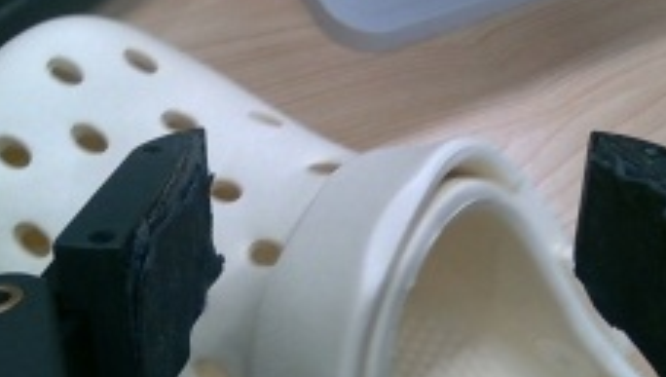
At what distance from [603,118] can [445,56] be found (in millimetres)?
72

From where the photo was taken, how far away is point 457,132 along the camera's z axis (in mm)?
250

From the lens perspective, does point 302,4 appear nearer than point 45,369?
No

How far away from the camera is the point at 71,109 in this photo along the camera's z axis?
17.5 cm

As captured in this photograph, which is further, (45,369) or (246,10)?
(246,10)

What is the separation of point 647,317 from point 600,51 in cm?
23.0

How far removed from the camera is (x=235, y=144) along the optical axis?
17.8 centimetres

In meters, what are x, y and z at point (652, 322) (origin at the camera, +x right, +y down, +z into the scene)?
(0.043, 0.018, 0.085)

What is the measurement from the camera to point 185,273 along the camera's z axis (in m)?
0.09

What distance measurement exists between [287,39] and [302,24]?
0.034 feet

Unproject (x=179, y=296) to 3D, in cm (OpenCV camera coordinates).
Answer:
(-2.1, 1.4, 8.6)

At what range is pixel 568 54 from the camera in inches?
11.11

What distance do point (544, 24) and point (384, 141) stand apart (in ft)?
0.35

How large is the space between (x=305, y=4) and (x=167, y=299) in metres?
0.20

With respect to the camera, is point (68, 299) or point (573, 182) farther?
point (573, 182)

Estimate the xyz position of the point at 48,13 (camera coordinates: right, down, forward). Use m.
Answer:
(-0.100, -0.062, 0.220)

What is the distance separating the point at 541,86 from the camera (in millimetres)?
270

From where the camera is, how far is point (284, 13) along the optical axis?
263mm

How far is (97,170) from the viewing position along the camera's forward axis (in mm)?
169

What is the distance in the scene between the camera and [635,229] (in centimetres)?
8.7
